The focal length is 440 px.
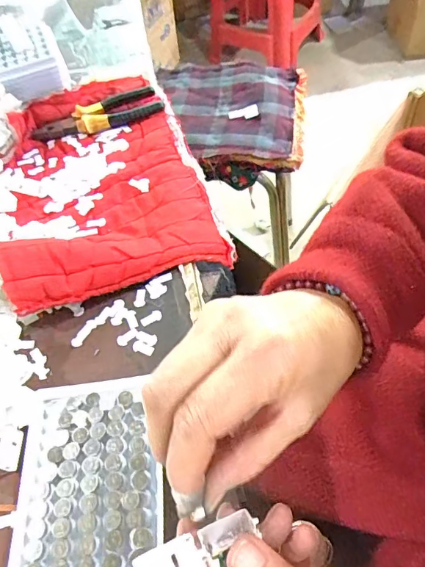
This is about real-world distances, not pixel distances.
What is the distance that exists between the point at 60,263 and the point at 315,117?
61.32 inches

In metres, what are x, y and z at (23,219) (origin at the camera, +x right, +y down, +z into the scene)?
(-0.183, -0.062, 0.441)

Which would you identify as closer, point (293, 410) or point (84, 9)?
point (293, 410)

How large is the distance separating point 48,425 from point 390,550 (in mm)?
262

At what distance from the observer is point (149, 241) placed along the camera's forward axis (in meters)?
0.402

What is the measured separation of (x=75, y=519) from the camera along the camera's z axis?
0.934ft

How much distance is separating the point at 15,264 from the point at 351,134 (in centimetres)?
170.5

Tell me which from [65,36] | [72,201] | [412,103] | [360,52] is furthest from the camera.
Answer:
[360,52]

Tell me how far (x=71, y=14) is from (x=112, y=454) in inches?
26.35

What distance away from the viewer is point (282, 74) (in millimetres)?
950

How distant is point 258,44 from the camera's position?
1.859 metres

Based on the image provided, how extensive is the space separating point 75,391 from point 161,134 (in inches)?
11.80

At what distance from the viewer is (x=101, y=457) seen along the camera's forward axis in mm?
304

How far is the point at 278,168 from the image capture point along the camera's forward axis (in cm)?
83.3

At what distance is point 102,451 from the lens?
30.5 cm

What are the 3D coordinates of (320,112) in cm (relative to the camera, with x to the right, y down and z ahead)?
(41.7, -65.5, 170.7)

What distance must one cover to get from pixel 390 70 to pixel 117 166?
1713mm

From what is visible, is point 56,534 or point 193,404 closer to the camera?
point 193,404

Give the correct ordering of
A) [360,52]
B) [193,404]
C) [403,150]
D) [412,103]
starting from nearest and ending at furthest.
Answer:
[193,404]
[403,150]
[412,103]
[360,52]

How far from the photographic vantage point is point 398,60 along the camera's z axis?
1803 mm

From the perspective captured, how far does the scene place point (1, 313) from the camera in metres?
0.364

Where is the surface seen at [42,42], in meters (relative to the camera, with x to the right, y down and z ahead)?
(-0.192, -0.273, 0.522)

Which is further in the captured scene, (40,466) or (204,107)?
(204,107)
